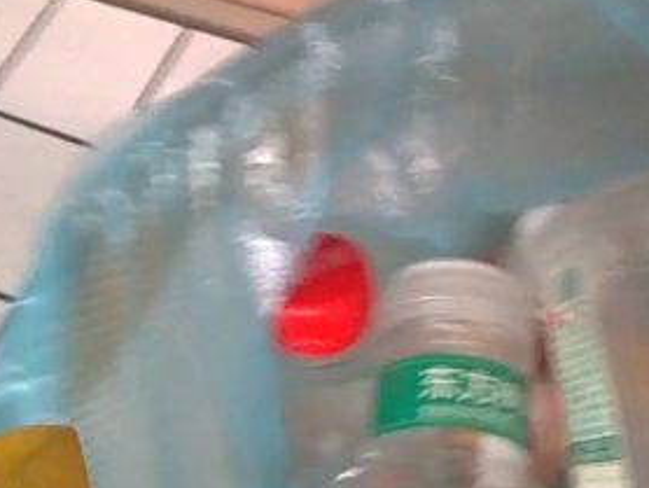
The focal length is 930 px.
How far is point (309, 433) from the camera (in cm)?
23.6
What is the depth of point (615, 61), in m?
0.229
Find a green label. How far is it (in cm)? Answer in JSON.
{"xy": [461, 393], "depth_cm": 21.6}
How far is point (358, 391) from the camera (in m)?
0.232
